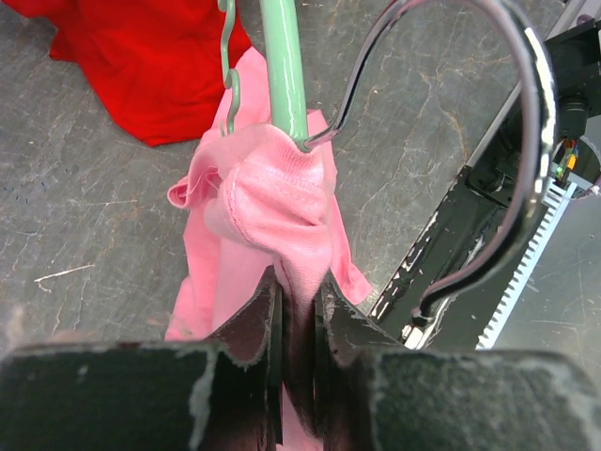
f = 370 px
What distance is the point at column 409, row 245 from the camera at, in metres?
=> 0.432
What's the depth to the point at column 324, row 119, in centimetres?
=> 48.3
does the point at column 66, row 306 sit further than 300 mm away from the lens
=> yes
